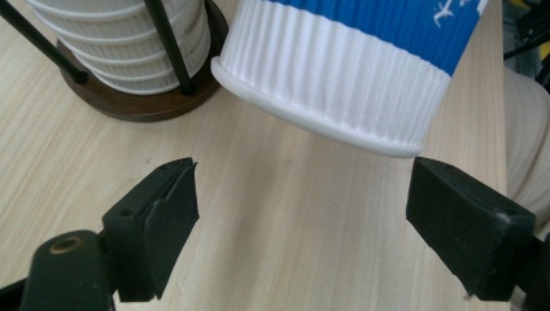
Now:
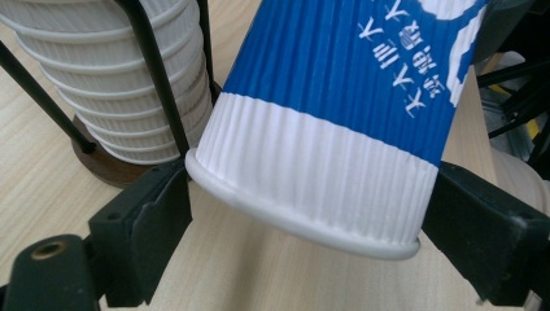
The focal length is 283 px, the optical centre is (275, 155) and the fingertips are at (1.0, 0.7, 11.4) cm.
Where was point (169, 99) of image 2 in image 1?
[163, 19]
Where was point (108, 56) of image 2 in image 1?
out of view
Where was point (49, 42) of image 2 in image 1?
out of view
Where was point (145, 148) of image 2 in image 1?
[142, 77]
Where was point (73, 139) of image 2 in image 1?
[61, 67]
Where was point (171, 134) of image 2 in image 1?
[168, 60]
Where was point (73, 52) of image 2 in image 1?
out of view
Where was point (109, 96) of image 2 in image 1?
[95, 17]
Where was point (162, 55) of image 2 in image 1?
out of view
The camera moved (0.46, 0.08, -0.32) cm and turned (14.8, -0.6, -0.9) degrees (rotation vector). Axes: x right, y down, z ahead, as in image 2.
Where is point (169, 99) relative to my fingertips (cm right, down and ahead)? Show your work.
Match in image 1: (163, 19)
Lens distortion: small
Without the rotation = (163, 19) rotated by (-14.8, 0.6, 0.9) degrees = (177, 99)
Shift in x = 177 - 169 = 8 px, too small to triangulate
Estimated depth ≈ 13.0 cm
Right of the camera = (x - centre x) · depth / focal length = (169 - 275) · 13.0 / 283 = -4.9 cm
Down from the camera = (y - centre y) · depth / focal length = (99 - 155) · 13.0 / 283 = -2.6 cm
Offset = (right, down, depth) - fingertips = (-4.9, -2.6, 13.0) - (1.0, 0.7, 11.4) = (-5.9, -3.3, 1.6) cm
Is that point where the fingertips would close? no
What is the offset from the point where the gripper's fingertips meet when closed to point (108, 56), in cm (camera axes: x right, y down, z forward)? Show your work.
Match in image 1: out of view, so can't triangulate
Estimated depth ≈ 11.0 cm
Right of the camera = (x - centre x) · depth / focal length = (108 - 275) · 11.0 / 283 = -6.5 cm
Down from the camera = (y - centre y) · depth / focal length = (56 - 155) · 11.0 / 283 = -3.8 cm
Offset = (right, down, depth) - fingertips = (-6.5, -3.8, 11.0) - (1.0, 0.7, 11.4) = (-7.5, -4.5, -0.4) cm
Is that point where the fingertips would close? no
